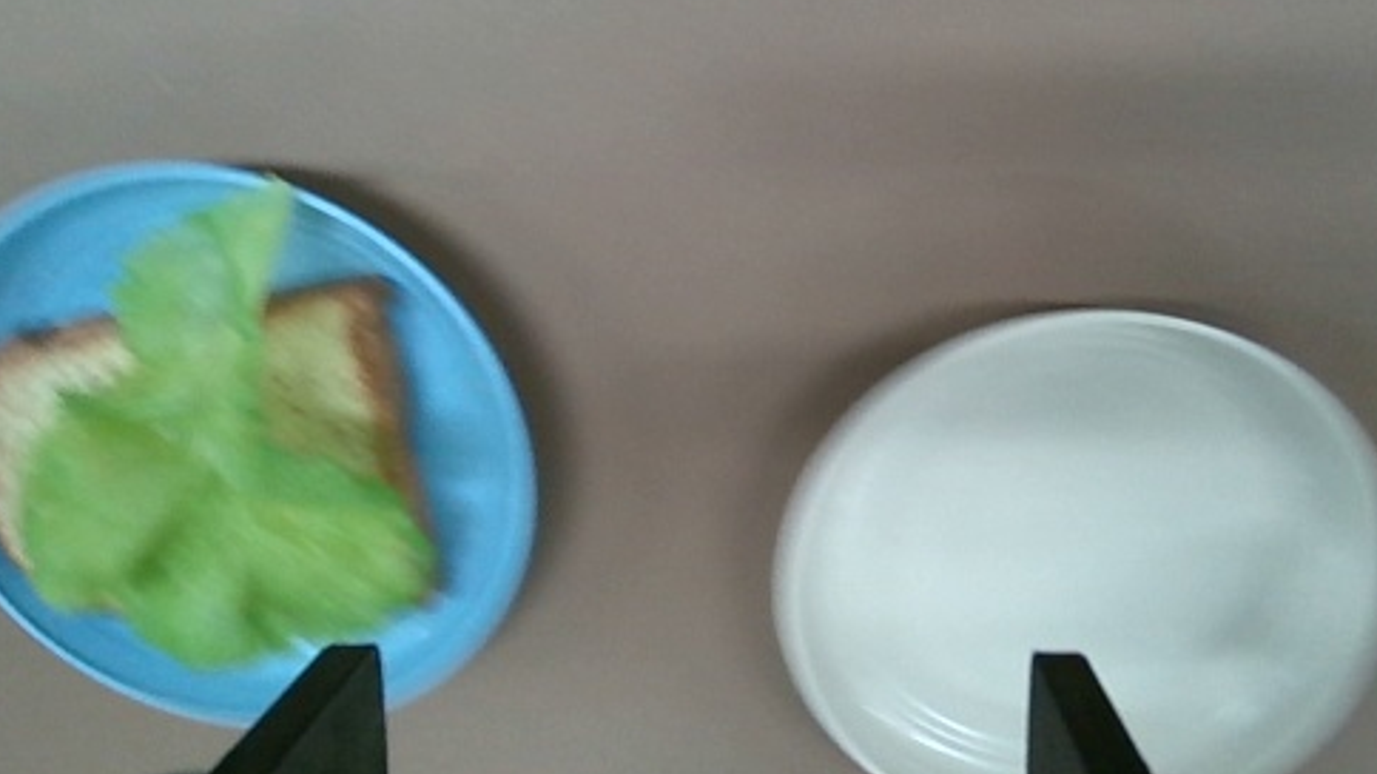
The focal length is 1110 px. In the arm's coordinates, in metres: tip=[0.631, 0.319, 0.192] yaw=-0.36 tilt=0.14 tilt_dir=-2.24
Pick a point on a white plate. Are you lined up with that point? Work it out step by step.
White plate: at (1079, 562)
Going straight down, the gripper lands at: (775, 308)
Offset right in the picture ≈ 0.102 m
Offset up in the picture ≈ -0.090 m
Picture right, in the arm's axes = (cos(yaw), sin(yaw)) = (cos(-0.36), sin(-0.36)) = (0.936, -0.352)
Picture up, in the arm's axes = (-sin(yaw), cos(yaw)) = (0.352, 0.936)
Move = offset right · picture right + offset up · picture up = 0.102 · (0.936, -0.352) + (-0.090) · (0.352, 0.936) = (0.064, -0.120) m
Target = tip + move = (0.631, 0.319) + (0.064, -0.120) = (0.695, 0.199) m
Distance to move = √(0.064² + (-0.120)²) = 0.136 m
Lined up (within 0.02 m)? 0.136 ≥ 0.02, so no
